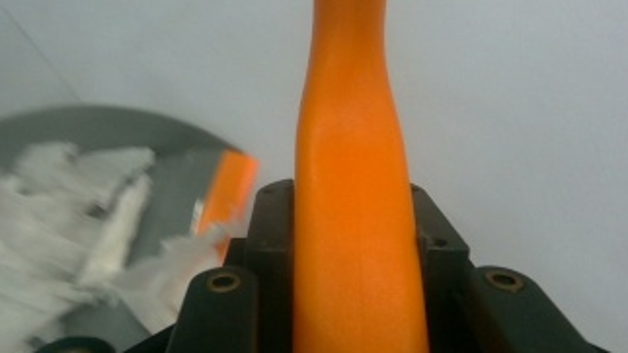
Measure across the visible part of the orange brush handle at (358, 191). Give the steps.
Real size ≈ 2.2 cm
Opposite edges: (297, 191), (408, 191)
Size in pixels = 408 − 297 = 111 px
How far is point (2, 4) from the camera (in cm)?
30.8
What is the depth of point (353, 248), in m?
0.08
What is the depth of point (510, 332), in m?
0.06
